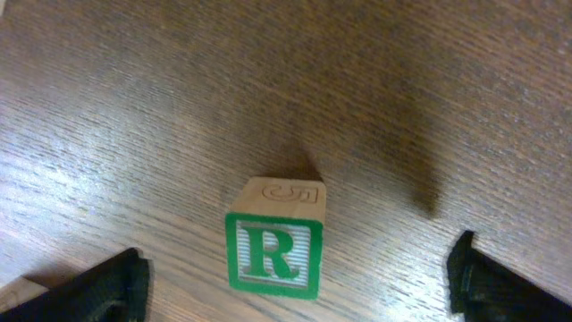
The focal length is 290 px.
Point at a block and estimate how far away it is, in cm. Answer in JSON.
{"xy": [274, 219], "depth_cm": 8.5}
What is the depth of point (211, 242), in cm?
13.0
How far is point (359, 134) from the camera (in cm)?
10.4
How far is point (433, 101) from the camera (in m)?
0.10
